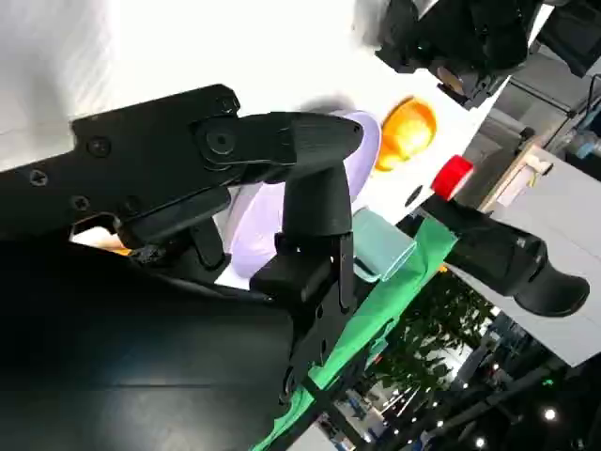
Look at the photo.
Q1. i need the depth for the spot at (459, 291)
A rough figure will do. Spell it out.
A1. four hundred four centimetres

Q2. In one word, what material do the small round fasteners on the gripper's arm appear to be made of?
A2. Metal

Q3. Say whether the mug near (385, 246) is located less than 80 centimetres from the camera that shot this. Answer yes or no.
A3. yes

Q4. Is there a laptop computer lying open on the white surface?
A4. No, there is not.

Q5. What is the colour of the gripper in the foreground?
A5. Black

